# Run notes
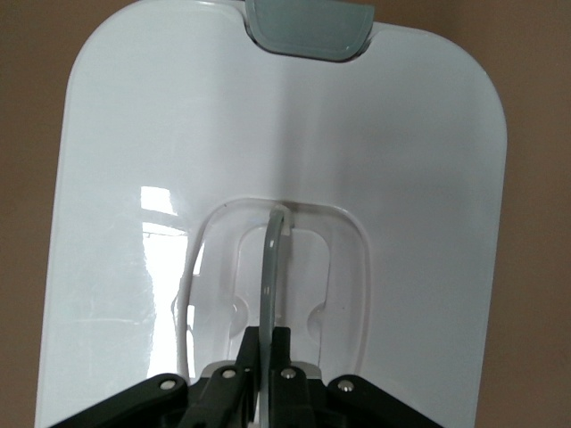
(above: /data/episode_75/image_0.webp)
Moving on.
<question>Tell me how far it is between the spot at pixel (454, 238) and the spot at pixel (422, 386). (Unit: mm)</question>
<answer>98</answer>
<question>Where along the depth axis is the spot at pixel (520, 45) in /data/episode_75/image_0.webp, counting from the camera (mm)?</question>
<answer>343</answer>
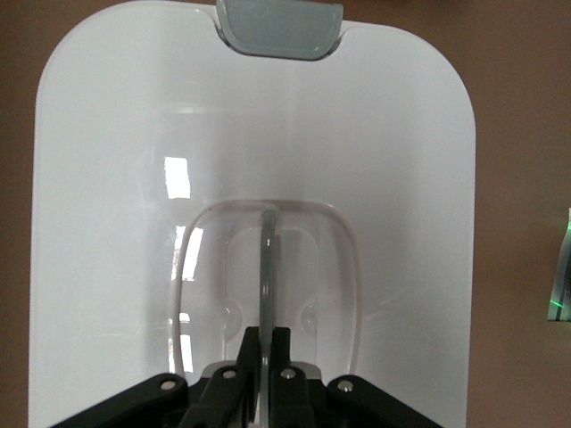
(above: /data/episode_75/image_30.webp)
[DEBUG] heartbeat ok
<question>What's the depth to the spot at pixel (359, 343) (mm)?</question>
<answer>192</answer>
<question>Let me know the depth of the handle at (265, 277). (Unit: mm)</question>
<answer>165</answer>
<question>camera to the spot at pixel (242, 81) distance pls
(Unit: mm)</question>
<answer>179</answer>
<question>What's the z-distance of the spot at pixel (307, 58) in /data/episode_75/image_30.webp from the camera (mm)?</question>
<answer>177</answer>
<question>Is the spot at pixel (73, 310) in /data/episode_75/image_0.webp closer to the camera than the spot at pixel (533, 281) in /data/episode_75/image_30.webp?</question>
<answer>Yes</answer>
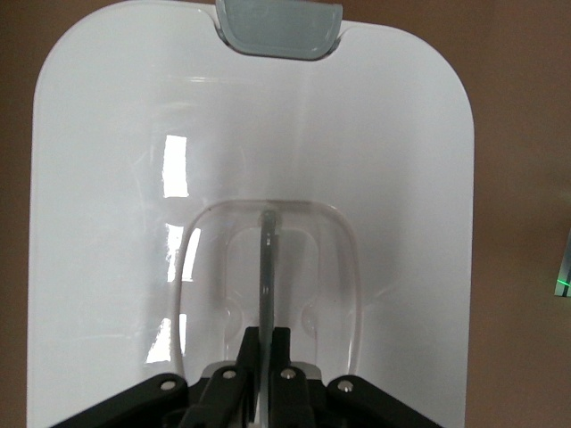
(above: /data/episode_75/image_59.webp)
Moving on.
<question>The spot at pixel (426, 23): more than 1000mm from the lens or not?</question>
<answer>No</answer>
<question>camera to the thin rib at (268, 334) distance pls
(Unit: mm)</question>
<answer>154</answer>
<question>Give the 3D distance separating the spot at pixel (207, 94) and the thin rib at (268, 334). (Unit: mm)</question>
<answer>123</answer>
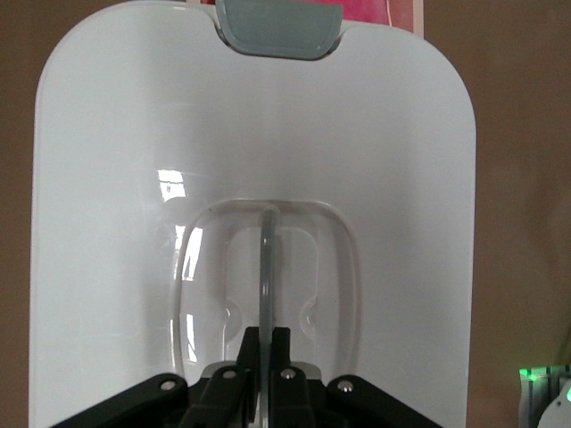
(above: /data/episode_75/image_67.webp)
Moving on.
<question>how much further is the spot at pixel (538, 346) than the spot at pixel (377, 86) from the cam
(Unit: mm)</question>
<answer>343</answer>
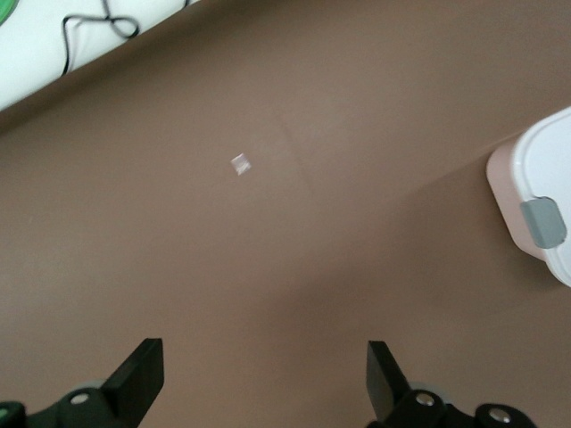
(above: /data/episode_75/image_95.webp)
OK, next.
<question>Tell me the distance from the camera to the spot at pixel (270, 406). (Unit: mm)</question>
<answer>644</answer>
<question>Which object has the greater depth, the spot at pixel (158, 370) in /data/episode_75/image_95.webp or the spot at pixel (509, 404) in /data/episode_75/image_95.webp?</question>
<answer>spot at pixel (509, 404) in /data/episode_75/image_95.webp</answer>
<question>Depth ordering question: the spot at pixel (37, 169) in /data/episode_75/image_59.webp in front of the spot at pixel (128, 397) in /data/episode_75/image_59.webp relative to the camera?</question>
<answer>No</answer>
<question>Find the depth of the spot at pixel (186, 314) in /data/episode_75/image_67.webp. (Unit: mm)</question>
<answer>185</answer>
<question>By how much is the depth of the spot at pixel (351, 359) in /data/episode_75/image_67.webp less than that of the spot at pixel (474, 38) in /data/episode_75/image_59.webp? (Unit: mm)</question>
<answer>267</answer>
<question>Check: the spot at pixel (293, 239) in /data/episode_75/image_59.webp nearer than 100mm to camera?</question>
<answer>No</answer>
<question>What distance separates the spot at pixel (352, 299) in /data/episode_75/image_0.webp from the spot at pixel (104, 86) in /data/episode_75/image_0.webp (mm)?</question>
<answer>200</answer>
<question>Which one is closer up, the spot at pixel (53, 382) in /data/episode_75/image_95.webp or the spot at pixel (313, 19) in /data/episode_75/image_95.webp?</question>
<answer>spot at pixel (313, 19) in /data/episode_75/image_95.webp</answer>
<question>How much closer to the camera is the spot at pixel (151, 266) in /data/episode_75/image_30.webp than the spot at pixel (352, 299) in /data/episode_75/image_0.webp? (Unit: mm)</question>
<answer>43</answer>
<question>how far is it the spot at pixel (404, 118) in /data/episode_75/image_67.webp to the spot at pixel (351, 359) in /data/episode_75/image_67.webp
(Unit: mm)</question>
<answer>138</answer>
